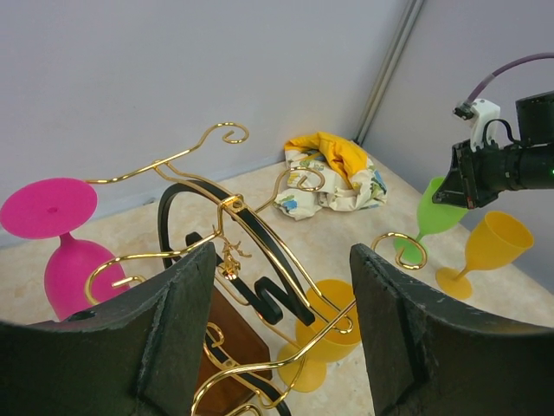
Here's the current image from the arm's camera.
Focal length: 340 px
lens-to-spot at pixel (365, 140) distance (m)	1.035
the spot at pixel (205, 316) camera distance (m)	0.130
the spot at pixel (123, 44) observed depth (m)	0.480
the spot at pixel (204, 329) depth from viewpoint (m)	0.129
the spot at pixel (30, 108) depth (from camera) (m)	0.462
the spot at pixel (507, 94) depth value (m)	0.710
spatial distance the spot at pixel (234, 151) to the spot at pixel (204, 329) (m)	0.660
